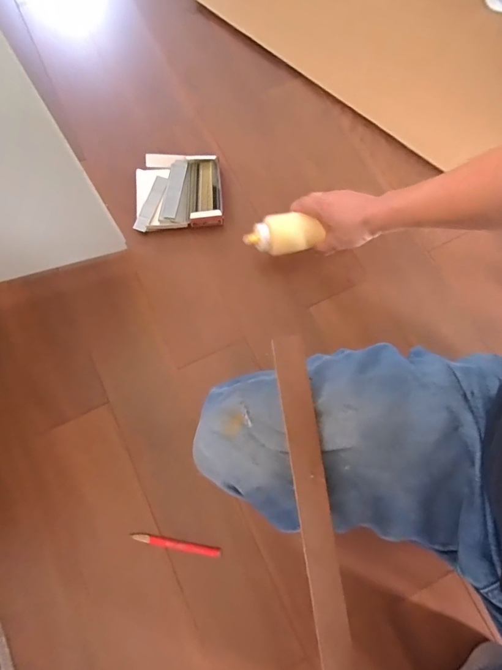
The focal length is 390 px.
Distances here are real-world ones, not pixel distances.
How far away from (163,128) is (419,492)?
2.548ft

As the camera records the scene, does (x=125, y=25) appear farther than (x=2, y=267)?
Yes

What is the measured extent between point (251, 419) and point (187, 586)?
0.302 m

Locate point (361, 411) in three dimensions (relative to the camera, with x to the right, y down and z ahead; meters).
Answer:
(0.118, 0.082, 0.418)

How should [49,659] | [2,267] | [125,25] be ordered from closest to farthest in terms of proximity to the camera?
[49,659] < [2,267] < [125,25]

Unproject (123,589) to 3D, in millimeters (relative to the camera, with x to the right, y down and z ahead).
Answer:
(-182, 364, 562)

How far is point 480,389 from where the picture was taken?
1.379 ft

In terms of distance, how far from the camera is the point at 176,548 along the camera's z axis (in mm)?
579

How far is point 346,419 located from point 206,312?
13.33 inches

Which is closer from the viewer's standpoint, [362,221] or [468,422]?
[468,422]

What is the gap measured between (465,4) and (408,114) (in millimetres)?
229

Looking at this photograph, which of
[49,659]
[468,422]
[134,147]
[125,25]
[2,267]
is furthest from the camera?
[125,25]

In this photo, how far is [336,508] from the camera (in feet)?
1.421

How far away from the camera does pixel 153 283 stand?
679mm

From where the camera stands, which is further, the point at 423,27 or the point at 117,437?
the point at 423,27

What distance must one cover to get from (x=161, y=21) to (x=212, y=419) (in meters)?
0.890

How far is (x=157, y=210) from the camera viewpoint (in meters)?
0.737

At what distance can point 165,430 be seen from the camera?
2.063 ft

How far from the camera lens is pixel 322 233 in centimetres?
62.8

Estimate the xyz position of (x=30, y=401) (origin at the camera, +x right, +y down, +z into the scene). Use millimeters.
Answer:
(-357, 108, 637)

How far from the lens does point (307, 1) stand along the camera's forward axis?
914 mm

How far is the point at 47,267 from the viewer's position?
2.216ft

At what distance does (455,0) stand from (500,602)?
113.4cm
